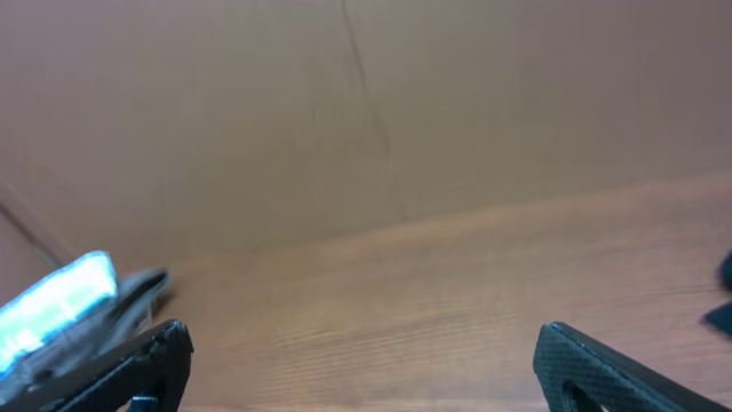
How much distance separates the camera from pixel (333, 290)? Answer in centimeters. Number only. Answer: 60
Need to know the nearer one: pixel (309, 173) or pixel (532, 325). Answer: pixel (532, 325)
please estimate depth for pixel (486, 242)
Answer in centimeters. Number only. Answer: 59
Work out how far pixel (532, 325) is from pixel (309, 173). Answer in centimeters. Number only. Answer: 44
